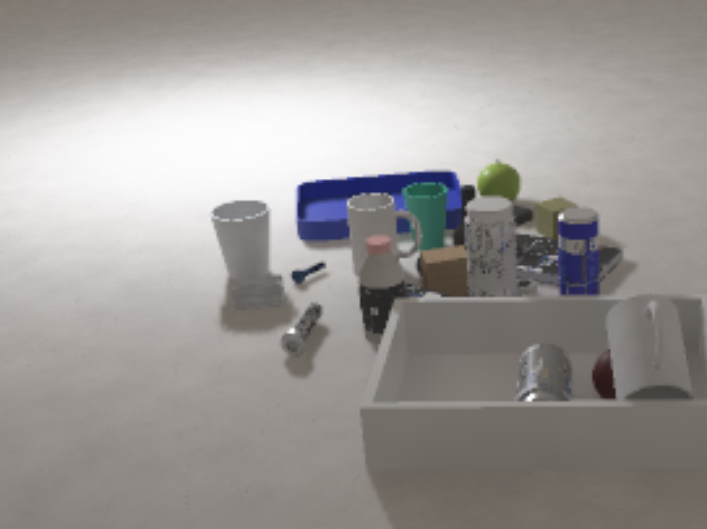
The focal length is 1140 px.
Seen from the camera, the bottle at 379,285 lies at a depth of 1.4m.
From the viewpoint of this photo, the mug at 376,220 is 1.6m away.
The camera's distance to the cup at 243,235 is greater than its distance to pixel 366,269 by 0.2m.
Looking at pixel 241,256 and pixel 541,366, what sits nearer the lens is pixel 541,366.
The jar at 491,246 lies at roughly 1.4m from the camera.
